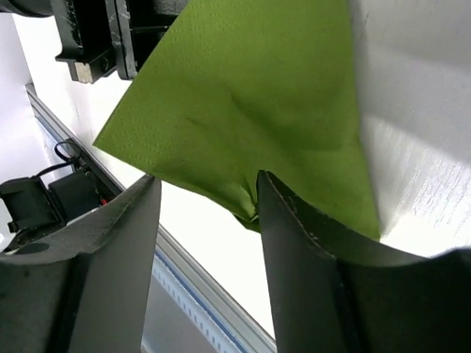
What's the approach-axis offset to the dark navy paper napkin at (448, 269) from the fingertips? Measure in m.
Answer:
not in this picture
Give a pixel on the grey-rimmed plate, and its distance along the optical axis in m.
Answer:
can't see any grey-rimmed plate
